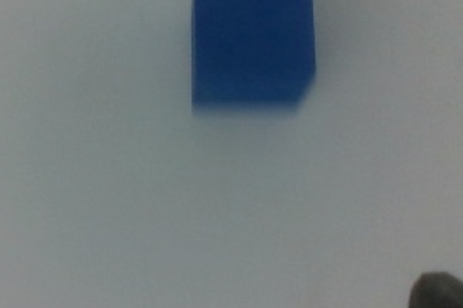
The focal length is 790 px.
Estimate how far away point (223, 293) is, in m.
0.333
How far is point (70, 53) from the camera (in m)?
0.359
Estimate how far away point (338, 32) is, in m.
0.357
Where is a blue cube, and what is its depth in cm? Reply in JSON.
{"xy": [254, 39], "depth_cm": 30.4}
